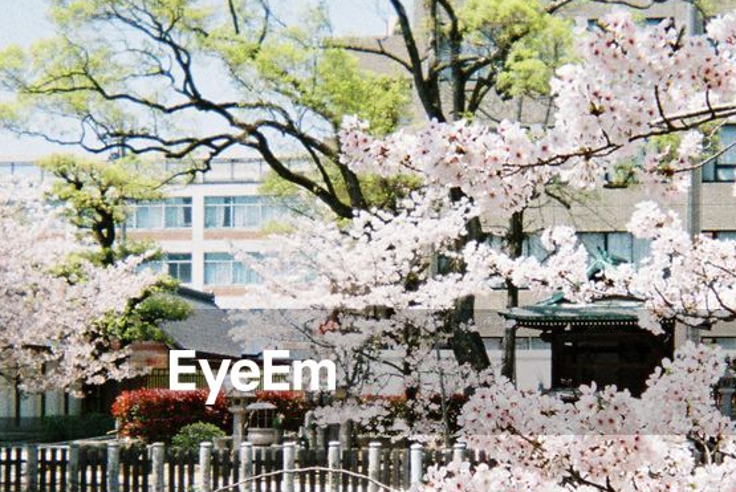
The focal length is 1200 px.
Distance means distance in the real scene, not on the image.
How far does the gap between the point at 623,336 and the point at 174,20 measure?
334 inches

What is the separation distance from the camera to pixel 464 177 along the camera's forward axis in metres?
3.35

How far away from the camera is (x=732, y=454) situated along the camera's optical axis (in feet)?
9.35

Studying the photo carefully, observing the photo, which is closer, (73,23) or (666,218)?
(666,218)

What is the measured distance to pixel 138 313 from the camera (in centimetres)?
2618

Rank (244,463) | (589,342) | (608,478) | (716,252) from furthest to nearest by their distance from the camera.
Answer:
(589,342) > (244,463) > (716,252) > (608,478)

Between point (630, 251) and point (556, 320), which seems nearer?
point (556, 320)

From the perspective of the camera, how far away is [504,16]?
1721 cm

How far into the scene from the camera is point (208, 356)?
107 ft

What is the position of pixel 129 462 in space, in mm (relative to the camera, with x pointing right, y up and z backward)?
(-3362, -3042, -16787)

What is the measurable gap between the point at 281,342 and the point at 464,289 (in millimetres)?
5230

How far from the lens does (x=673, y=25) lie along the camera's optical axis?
10.4ft

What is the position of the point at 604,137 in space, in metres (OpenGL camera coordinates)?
(0.61, 0.28, -3.13)

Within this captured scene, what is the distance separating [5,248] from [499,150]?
56.8 feet

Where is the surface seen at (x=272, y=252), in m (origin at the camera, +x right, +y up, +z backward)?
(-1.75, -0.14, -22.30)

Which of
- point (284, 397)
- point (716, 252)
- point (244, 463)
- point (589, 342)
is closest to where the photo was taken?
point (716, 252)

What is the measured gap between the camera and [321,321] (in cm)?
1996

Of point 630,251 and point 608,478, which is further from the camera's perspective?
point 630,251

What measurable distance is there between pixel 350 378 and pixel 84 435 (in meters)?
12.8

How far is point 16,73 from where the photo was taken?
1867 cm

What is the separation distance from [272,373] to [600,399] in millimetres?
21980

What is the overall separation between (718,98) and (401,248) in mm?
15392

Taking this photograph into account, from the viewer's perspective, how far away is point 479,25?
57.9 feet
